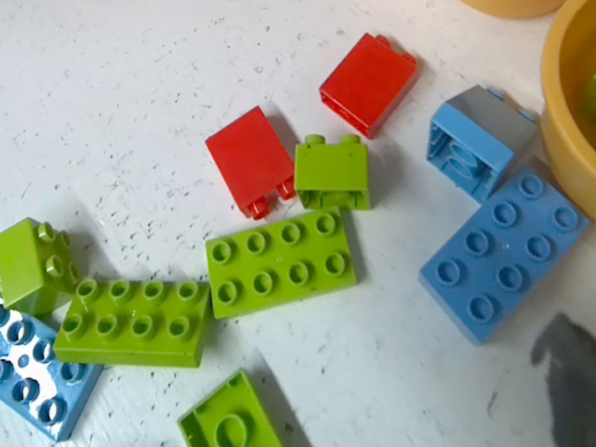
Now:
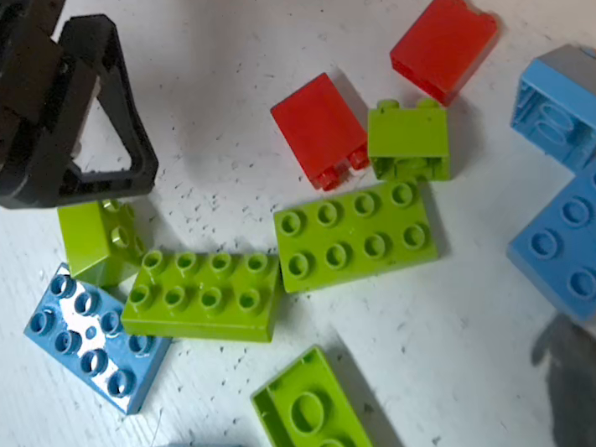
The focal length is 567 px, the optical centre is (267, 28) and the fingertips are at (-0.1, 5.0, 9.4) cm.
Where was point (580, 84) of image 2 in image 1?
[483, 126]
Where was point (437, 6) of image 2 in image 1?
[364, 44]
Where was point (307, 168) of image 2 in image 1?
[238, 198]
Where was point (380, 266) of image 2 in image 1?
[304, 292]
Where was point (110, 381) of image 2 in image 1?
[41, 408]
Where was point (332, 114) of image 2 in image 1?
[264, 146]
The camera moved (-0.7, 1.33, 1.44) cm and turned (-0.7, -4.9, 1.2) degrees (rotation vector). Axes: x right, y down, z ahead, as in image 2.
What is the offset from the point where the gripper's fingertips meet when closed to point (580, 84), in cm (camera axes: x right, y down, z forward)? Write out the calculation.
Match in image 1: (483, 126)
Lens distortion: small
Without the rotation = (483, 126) rotated by (0.7, 4.9, -1.2) degrees = (542, 117)
Parallax in x = 542 - 580 = -38 px
Pixels from centre = 542 - 267 = 275 px
Depth = (focal length · move right - pixels from centre · move ahead) / parallax = (567 · (-0.7) - 275 · 1.44) / (-38) = (-396.9 - 396) / (-38) = -792.9 / (-38) = 20.9 cm
Right of the camera ≈ 11.5 cm
Down from the camera ≈ 1.9 cm
From the fingertips = (right, down, depth) - fingertips = (11.5, 1.9, 20.9) - (-0.1, 5.0, 9.4) = (11.6, -3.1, 11.5) cm
Would closing now pinch that exact spot? no
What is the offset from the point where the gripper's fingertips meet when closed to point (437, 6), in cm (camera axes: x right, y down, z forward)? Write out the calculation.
Match in image 1: (364, 44)
Lens distortion: small
Without the rotation = (364, 44) rotated by (0.7, 4.9, -1.2) degrees = (415, 35)
Parallax in y = 35 - 6 = 29 px
Pixels from centre = 35 - 28 = 7 px
Depth = (focal length · move down - pixels from centre · move ahead) / parallax = (567 · 1.33 - 7 · 1.44) / 29 = (754.11 - 10.08) / 29 = 744.03 / 29 = 25.7 cm
Right of the camera = (x - centre x) · depth / focal length = (437 - 267) · 25.7 / 567 = 7.7 cm
Down from the camera = (y - centre y) · depth / focal length = (6 - 28) · 25.7 / 567 = -1.0 cm
From the fingertips = (right, down, depth) - fingertips = (7.7, -1.0, 25.7) - (-0.1, 5.0, 9.4) = (7.8, -6.0, 16.3) cm
Would closing now pinch that exact spot? no
